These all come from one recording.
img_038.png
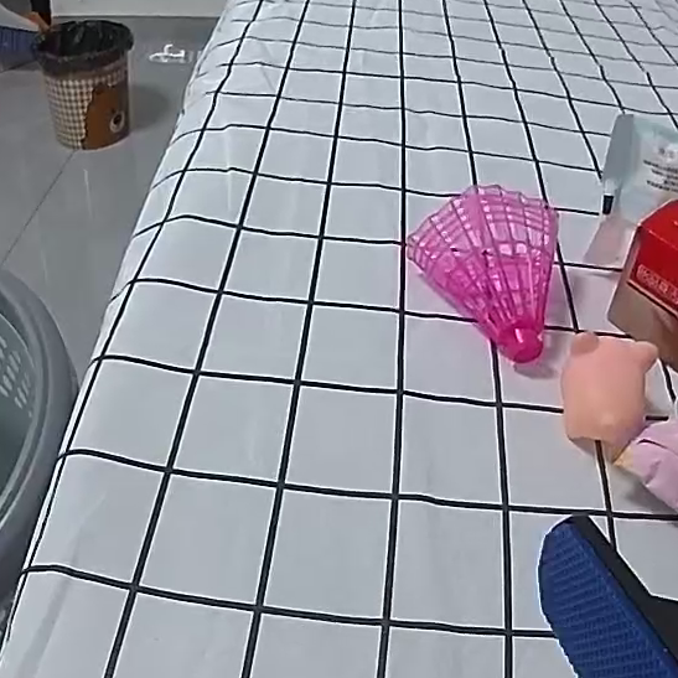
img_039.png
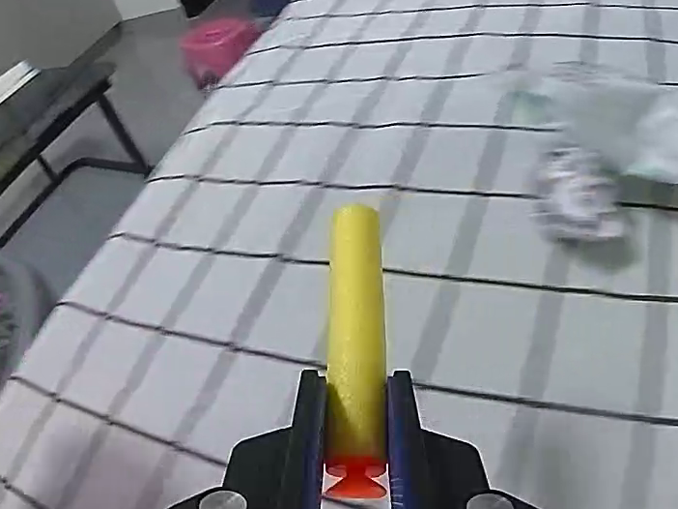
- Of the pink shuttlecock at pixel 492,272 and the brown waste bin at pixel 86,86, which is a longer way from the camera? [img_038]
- the brown waste bin
